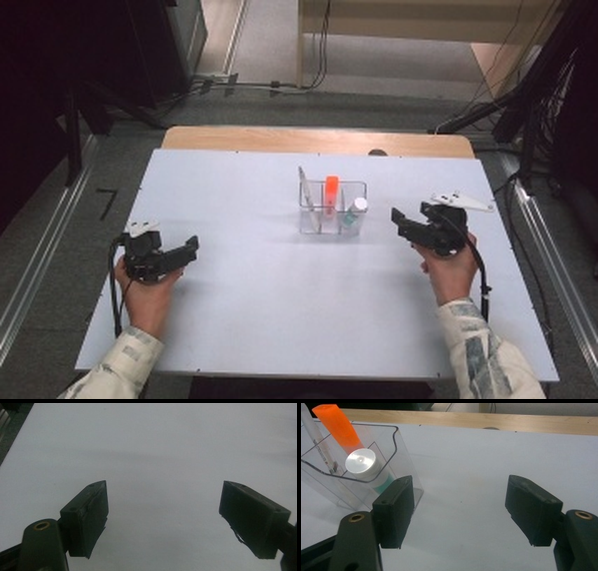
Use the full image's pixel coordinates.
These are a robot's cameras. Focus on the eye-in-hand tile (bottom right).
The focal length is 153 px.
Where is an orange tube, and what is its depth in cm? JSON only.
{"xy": [338, 427], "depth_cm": 14.9}
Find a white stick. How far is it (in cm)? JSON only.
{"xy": [317, 437], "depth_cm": 17.9}
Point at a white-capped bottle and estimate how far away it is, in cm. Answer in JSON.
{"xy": [363, 464], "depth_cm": 12.8}
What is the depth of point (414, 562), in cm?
16.6
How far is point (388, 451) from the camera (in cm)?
18.0
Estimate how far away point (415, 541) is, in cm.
18.0
